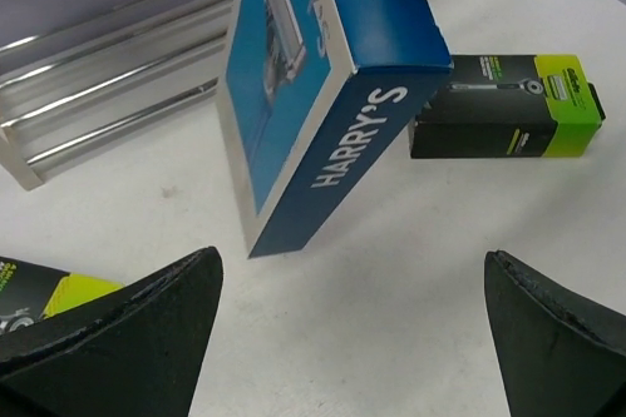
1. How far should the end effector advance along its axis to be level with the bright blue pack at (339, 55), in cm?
5.2
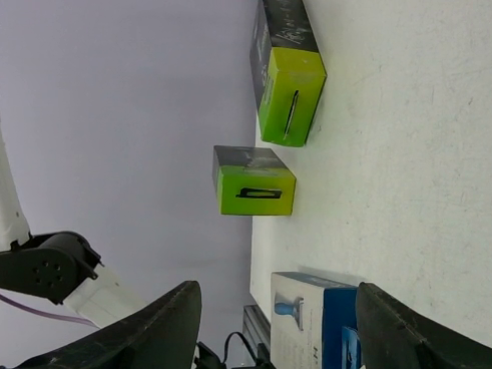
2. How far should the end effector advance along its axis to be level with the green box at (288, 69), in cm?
31.1
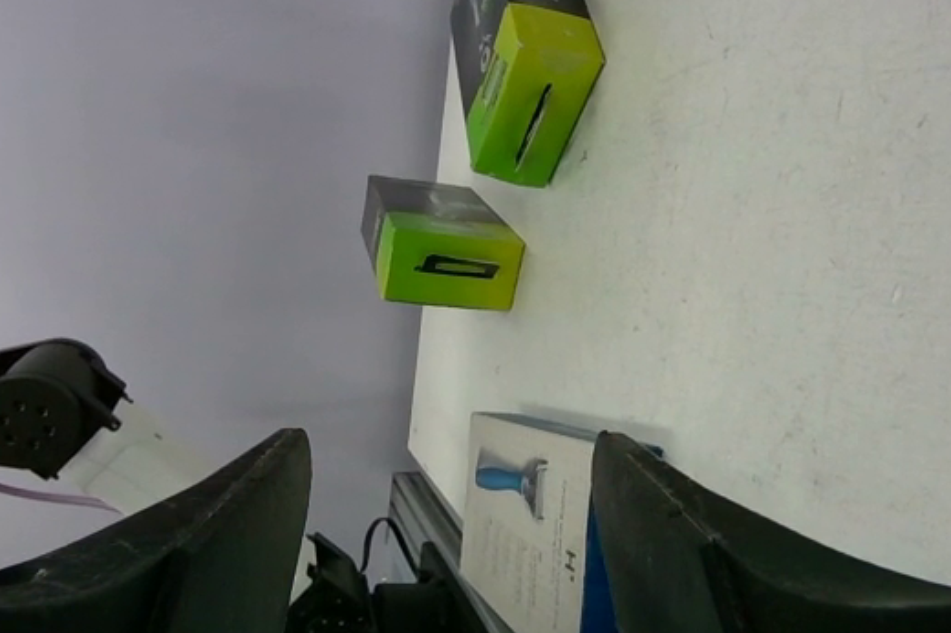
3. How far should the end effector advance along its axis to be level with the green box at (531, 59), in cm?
30.6
